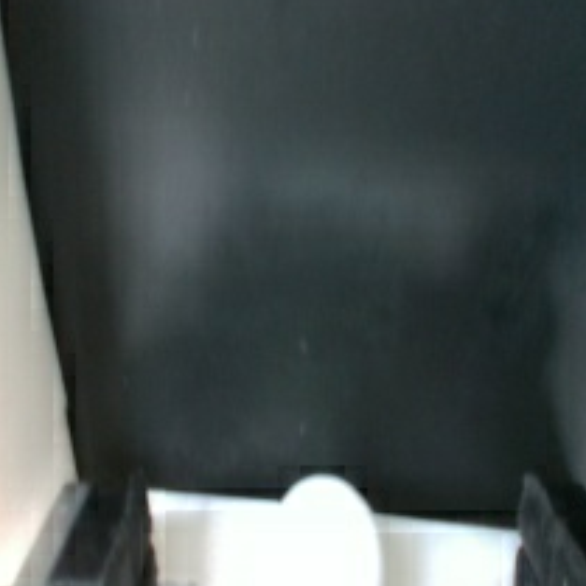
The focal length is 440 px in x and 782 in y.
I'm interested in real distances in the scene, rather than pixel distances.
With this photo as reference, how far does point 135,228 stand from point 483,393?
0.074 m

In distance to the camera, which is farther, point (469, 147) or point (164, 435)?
point (164, 435)

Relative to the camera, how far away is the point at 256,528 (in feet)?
0.306

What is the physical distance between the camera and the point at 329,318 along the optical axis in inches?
3.56

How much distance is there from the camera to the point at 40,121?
0.280 feet

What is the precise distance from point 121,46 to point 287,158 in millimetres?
31

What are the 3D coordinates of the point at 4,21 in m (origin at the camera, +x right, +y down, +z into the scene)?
(-0.052, -0.028, 0.081)

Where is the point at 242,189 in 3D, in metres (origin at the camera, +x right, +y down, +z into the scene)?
(-0.010, -0.011, 0.085)

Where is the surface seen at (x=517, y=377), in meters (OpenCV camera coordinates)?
(0.046, 0.010, 0.090)

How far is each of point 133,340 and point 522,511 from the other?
0.083m

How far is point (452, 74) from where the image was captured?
0.075m

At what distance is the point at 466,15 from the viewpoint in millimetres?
73

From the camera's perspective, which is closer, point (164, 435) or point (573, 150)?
point (573, 150)

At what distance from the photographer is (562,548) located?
0.233 ft

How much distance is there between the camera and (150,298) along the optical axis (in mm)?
93

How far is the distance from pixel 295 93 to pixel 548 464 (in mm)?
70

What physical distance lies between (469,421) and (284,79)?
5.6 centimetres

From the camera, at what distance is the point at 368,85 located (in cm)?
7.7

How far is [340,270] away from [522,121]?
0.036 m

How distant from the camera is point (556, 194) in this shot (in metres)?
0.079
